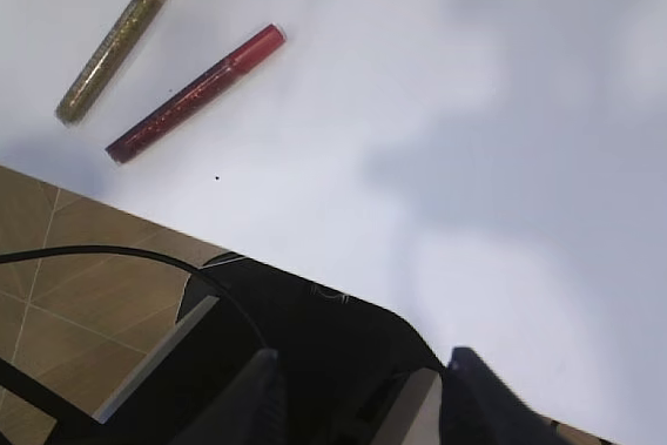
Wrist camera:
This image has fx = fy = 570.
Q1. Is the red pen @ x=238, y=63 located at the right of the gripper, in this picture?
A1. nope

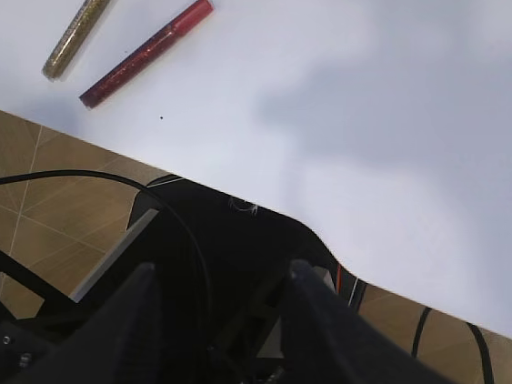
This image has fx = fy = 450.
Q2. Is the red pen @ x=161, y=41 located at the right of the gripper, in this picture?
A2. nope

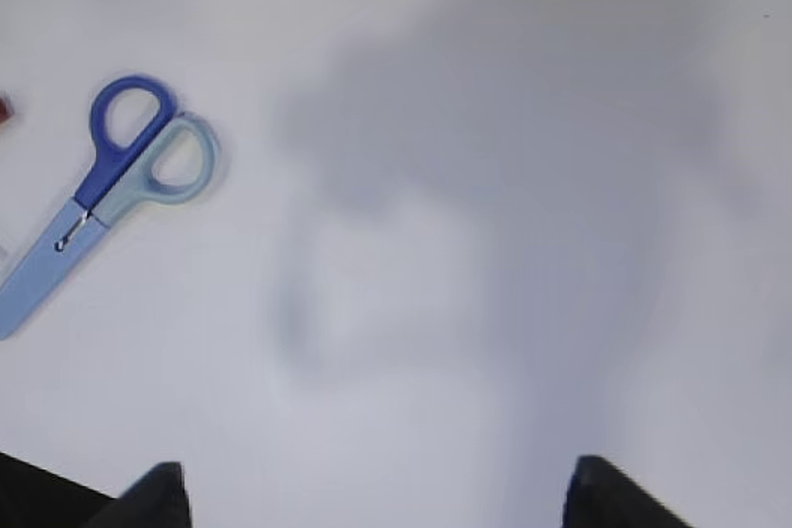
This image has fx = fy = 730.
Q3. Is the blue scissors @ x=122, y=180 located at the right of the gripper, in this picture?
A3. nope

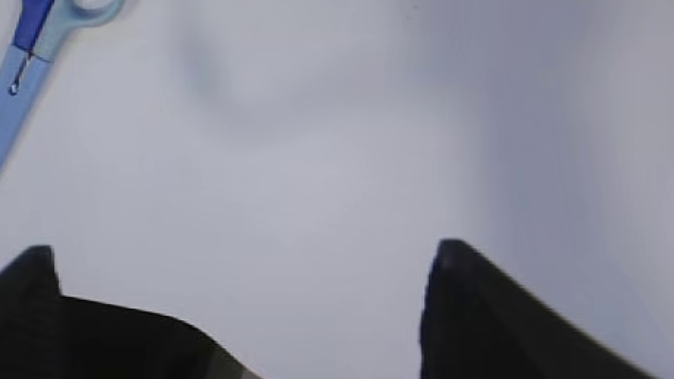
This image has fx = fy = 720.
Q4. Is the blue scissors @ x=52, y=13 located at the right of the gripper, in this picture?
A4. nope

